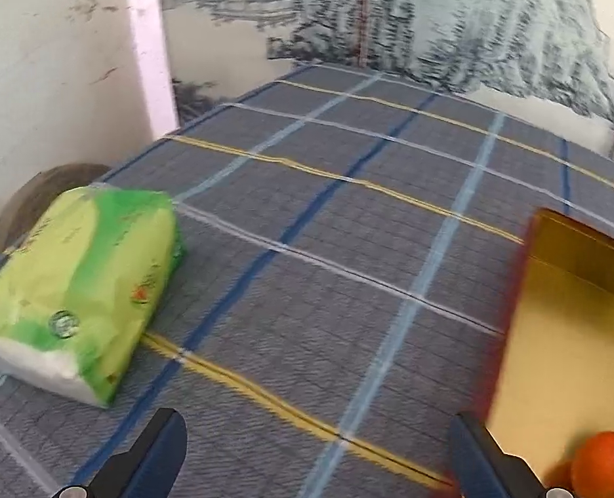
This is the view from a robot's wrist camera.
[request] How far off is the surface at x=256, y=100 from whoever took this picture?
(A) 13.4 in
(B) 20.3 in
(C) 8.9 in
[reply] (B)
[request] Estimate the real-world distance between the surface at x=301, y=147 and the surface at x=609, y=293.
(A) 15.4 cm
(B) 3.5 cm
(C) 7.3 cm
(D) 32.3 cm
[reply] (D)
